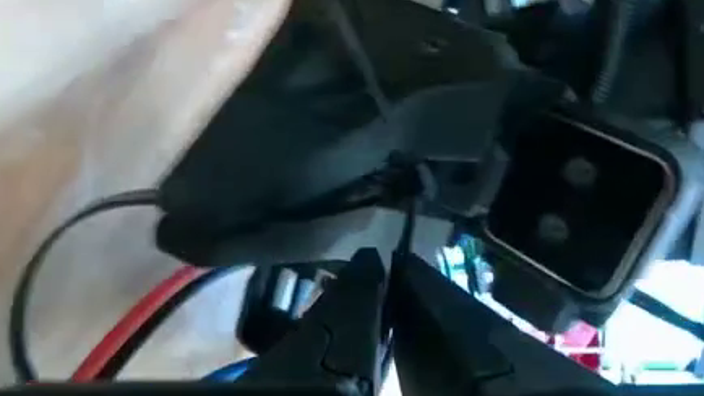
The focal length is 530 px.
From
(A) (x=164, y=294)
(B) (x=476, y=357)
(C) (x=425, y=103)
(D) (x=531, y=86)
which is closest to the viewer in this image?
(B) (x=476, y=357)

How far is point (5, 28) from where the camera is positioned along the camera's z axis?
125mm

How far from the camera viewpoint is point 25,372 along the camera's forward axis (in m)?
0.122

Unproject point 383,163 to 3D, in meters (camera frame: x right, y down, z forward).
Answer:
(0.007, -0.008, 0.118)

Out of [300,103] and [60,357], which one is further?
[60,357]

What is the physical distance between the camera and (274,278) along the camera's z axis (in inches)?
7.52

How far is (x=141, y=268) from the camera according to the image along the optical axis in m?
0.165

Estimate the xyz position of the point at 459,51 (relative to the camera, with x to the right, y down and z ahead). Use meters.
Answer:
(0.026, -0.035, 0.127)

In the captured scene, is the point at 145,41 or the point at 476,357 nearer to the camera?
the point at 476,357

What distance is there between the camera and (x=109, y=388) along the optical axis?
3.4cm

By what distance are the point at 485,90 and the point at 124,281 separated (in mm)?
117

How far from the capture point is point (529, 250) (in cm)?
16.0

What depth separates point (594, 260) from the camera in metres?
0.152

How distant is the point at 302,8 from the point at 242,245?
6.8 centimetres

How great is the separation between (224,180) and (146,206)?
0.095m

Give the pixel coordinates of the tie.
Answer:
(407, 223)

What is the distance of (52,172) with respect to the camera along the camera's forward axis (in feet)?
0.444

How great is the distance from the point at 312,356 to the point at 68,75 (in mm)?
122
